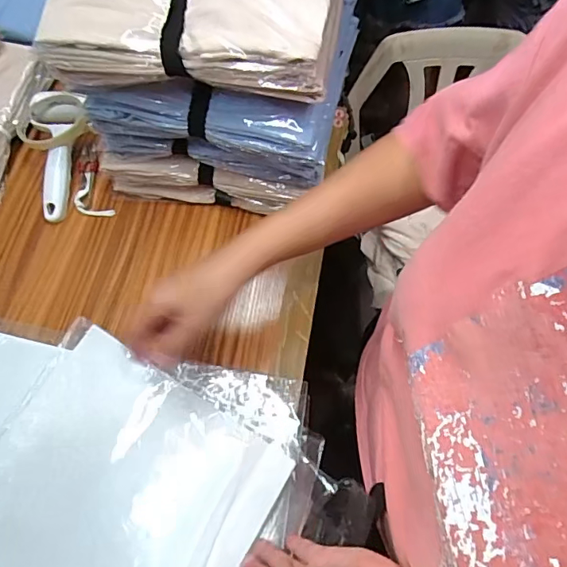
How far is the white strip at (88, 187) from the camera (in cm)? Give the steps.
Edges: (85, 171), (109, 218)
Real size ≈ 6.6 cm
Size in the image = √((109 - 85)² + (218 - 171)²) = 53 px
Focal length ≈ 480 px
Distance = focal length · real size / size in the image = 480 · 6.6 / 53 = 59.8 cm
